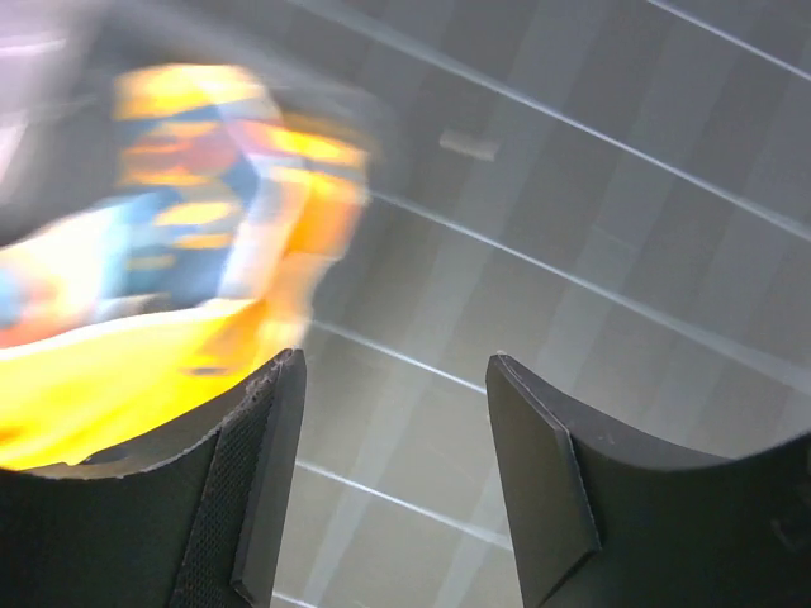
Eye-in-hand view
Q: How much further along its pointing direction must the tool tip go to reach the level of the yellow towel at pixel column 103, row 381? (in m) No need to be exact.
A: approximately 0.08 metres
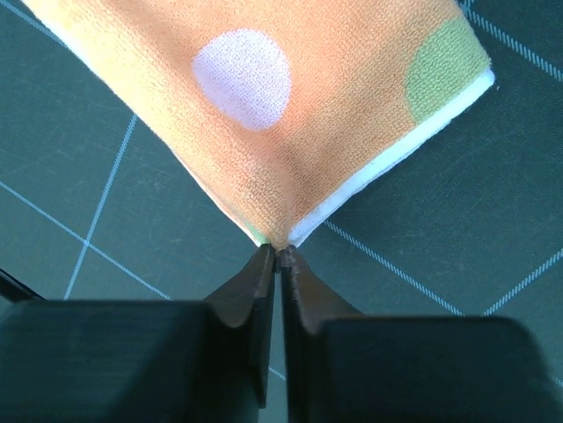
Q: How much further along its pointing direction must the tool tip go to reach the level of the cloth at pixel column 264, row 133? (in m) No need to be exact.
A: approximately 0.04 metres
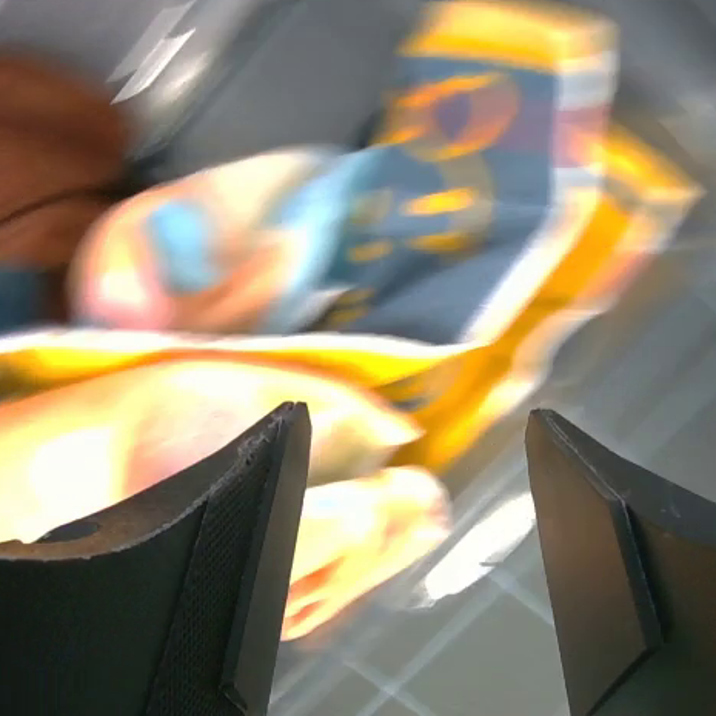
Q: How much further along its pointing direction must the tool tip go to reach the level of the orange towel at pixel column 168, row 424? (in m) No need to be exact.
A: approximately 0.04 metres
